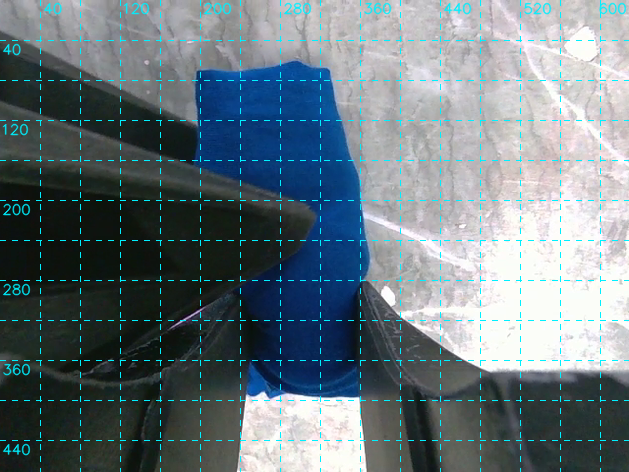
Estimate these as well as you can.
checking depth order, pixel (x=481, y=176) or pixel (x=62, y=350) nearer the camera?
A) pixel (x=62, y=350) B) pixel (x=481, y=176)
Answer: A) pixel (x=62, y=350)
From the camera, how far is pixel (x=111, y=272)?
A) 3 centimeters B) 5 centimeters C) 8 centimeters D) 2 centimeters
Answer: C) 8 centimeters
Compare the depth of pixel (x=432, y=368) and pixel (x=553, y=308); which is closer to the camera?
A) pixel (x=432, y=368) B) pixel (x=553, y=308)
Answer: A) pixel (x=432, y=368)
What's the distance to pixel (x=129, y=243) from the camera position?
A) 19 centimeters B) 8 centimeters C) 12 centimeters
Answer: B) 8 centimeters
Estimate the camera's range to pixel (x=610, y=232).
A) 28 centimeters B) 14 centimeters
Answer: B) 14 centimeters
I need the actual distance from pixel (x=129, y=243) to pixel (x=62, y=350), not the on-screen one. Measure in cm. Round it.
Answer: 3 centimeters
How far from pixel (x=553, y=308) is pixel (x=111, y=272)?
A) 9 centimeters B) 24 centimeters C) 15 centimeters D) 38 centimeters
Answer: C) 15 centimeters
